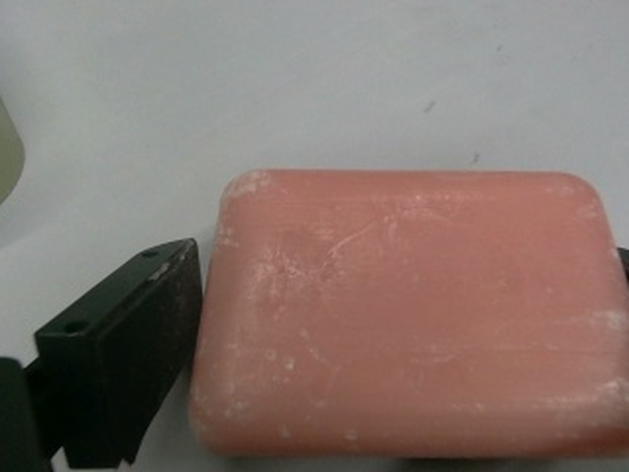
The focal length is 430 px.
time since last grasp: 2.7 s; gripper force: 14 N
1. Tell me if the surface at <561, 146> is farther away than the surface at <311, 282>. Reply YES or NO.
YES
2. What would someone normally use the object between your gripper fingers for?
It looks like a bar of soap, which is normally used for washing hands or the body.
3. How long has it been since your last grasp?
2.7 s
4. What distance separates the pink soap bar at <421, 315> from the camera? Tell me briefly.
The camera is 65 millimeters from the pink soap bar at <421, 315>.
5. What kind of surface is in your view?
It is a plain, whitish-grey surface with a few small dark marks.
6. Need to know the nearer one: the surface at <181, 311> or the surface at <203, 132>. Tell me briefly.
Going with the surface at <181, 311>.
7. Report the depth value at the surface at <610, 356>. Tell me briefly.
Its depth is about 61 millimeters.
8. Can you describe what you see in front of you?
A pink rectangular block with rounded corners, which looks like a bar of soap, sits between my dark gripper fingers. Its surface has pale scuffs and marks. Part of a pale, rounded object shows at the left edge, and the background is a plain whitish surface.
